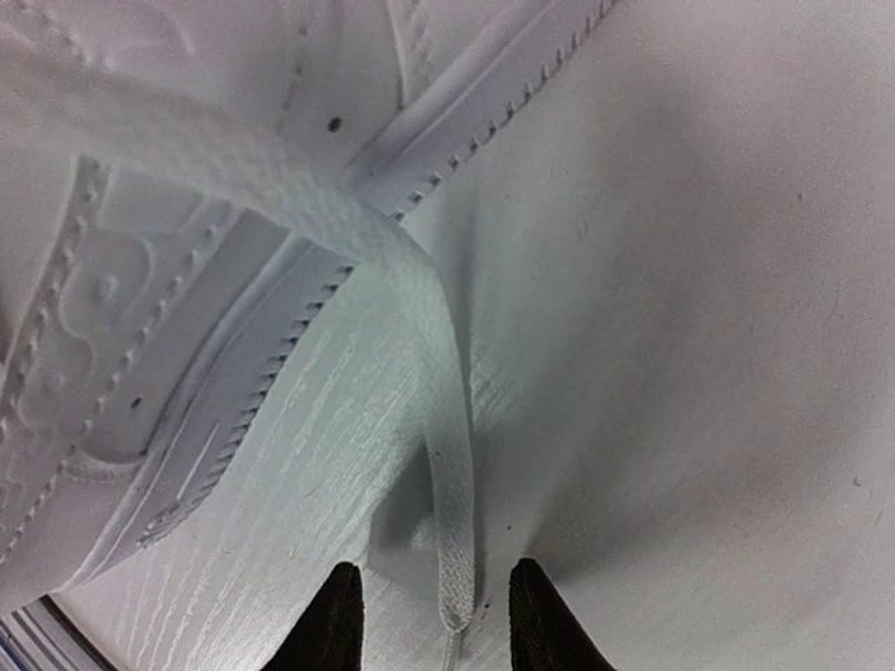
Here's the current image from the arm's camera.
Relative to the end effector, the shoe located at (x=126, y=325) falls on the left.
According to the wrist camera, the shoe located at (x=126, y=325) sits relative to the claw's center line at 6.8 cm up.
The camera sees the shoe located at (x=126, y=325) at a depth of 4.6 cm.
